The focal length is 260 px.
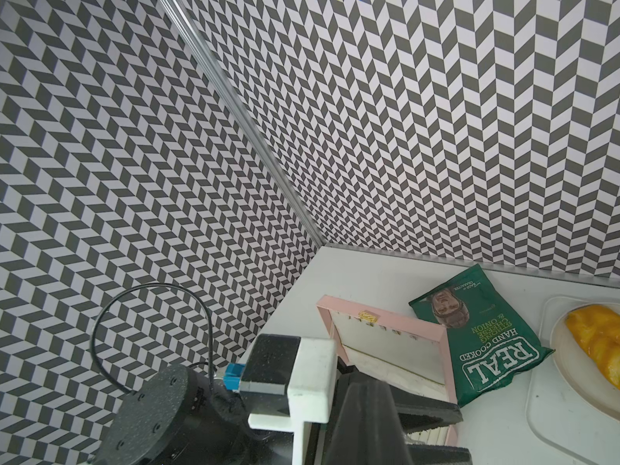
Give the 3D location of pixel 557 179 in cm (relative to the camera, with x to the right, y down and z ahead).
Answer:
(41.3, -8.5, 37.4)

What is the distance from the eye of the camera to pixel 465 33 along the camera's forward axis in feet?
1.126

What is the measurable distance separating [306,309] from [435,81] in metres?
0.635

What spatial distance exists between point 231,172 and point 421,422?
0.748 metres

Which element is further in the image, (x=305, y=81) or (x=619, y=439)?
(x=305, y=81)

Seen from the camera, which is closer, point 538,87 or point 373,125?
point 538,87

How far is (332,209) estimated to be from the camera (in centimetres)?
82.6

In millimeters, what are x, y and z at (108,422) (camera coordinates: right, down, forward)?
(-439, 395, 644)

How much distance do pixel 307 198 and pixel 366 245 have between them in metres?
0.242

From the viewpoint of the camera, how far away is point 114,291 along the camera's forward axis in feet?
2.075

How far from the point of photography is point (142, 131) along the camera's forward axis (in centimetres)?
64.2

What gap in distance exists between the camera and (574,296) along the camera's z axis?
44.5cm

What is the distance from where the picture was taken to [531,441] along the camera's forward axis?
0.344 m

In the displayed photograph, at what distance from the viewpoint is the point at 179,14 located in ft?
2.151

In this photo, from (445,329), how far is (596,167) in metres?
0.334

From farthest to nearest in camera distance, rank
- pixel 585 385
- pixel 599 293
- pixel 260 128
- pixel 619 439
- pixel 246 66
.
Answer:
pixel 260 128
pixel 246 66
pixel 599 293
pixel 585 385
pixel 619 439

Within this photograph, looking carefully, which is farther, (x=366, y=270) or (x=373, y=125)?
(x=366, y=270)

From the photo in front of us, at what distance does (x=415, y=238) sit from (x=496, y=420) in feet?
1.361

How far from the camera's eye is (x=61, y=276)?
22.66 inches

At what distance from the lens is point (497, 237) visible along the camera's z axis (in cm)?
51.6

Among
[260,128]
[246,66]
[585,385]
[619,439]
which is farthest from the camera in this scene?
[260,128]

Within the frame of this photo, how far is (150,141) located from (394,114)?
53.6cm

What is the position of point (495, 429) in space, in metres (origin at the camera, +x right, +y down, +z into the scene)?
(0.310, 0.312, 0.378)
